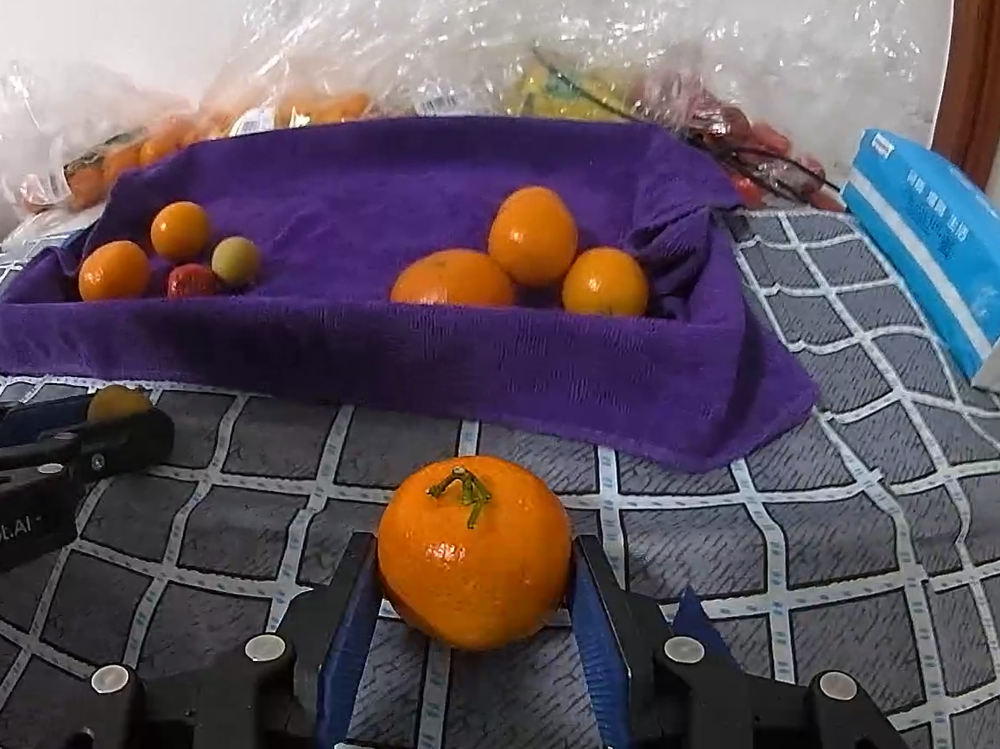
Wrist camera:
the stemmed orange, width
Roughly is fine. Just about 0.04 metres.
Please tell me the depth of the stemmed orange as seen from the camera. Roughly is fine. It's 0.10 metres away.
